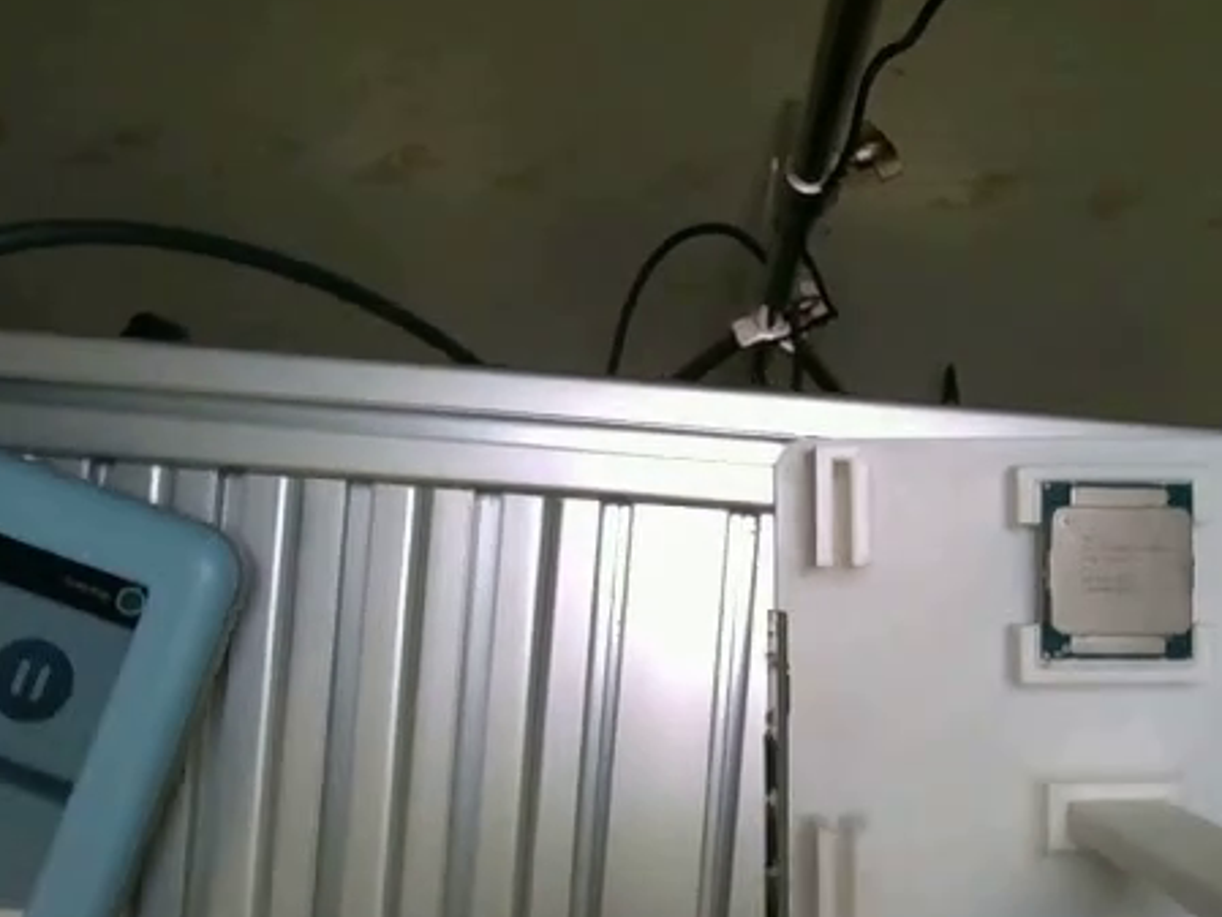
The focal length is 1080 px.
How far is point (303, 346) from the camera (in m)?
1.160
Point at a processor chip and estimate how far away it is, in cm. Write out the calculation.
Pixel: (1117, 578)
Opposite edges: (1117, 485), (1117, 657)
Size in pixels = 657 − 485 = 172 px
Real size ≈ 5.0 cm
Distance = focal length × real size ÷ size in pixels = 1080 × 5.0 ÷ 172 = 31.4 cm
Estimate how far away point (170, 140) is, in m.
1.171
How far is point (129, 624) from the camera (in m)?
0.295
